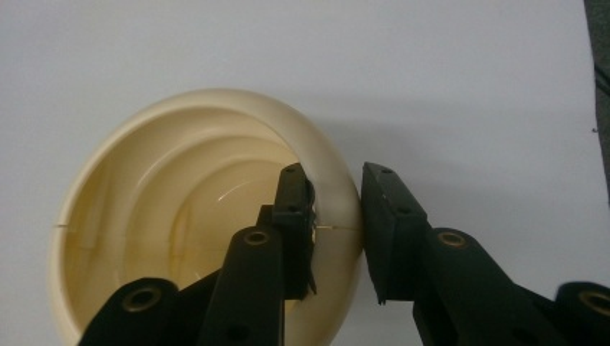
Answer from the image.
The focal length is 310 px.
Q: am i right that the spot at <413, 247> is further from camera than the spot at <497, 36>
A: no
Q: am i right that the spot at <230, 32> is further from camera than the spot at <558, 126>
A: yes
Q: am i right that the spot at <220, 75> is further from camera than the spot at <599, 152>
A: yes
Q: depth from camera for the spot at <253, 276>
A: approx. 2.1 inches
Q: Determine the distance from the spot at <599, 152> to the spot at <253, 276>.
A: approx. 8.7 inches
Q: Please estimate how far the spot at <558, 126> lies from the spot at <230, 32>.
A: approx. 9.3 inches
